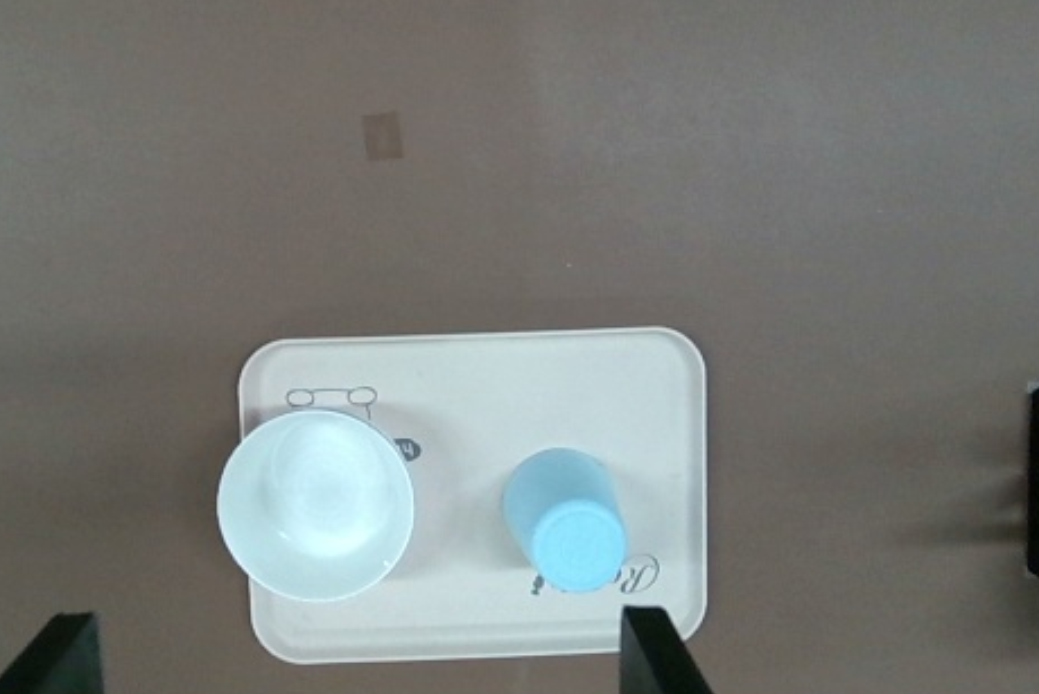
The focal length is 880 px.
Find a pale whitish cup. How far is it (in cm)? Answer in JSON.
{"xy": [315, 493], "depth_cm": 57.0}
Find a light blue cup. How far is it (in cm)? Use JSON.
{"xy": [561, 509], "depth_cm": 50.6}
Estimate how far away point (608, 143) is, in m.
0.569
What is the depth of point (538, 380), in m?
0.581
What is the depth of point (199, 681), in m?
0.598
